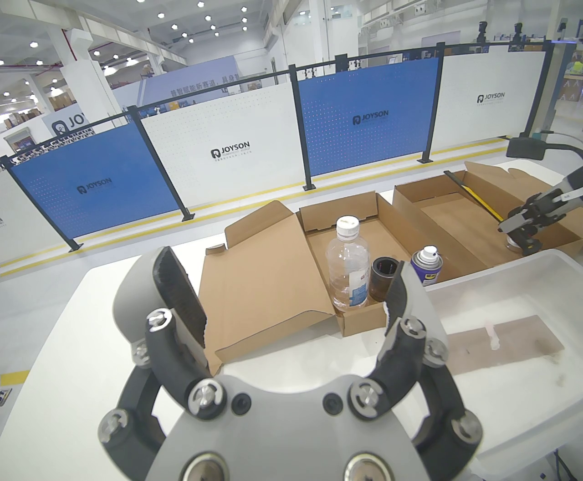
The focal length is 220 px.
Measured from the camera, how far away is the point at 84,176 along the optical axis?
2.10 metres

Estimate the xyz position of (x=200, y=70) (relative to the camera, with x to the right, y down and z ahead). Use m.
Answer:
(-1.060, -2.186, 2.537)

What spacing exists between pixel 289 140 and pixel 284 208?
1983 mm

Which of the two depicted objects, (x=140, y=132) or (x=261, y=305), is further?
(x=140, y=132)

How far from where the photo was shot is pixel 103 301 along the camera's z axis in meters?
0.53

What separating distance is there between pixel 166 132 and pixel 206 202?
0.79 m

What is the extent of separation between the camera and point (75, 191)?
7.136 ft

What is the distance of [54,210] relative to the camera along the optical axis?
2253 mm

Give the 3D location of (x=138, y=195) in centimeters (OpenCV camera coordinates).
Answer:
(-162.4, -59.6, 231.8)

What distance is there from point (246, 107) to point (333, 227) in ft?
6.50

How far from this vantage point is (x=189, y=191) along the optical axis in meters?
2.41

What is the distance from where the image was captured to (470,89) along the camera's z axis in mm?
2123

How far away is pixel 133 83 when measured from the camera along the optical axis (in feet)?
8.55

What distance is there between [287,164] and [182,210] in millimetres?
1303

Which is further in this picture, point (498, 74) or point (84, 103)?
point (84, 103)

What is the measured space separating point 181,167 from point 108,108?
163.8 centimetres

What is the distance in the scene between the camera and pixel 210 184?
2.39m

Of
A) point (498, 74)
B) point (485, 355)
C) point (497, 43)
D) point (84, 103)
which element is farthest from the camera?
point (84, 103)

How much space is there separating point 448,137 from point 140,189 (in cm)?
354.0

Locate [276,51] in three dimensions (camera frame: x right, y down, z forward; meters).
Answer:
(-0.134, -2.518, 2.642)

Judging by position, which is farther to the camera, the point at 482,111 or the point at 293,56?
the point at 293,56

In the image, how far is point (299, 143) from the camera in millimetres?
2279

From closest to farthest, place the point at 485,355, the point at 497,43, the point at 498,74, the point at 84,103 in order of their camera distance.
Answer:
1. the point at 485,355
2. the point at 497,43
3. the point at 498,74
4. the point at 84,103
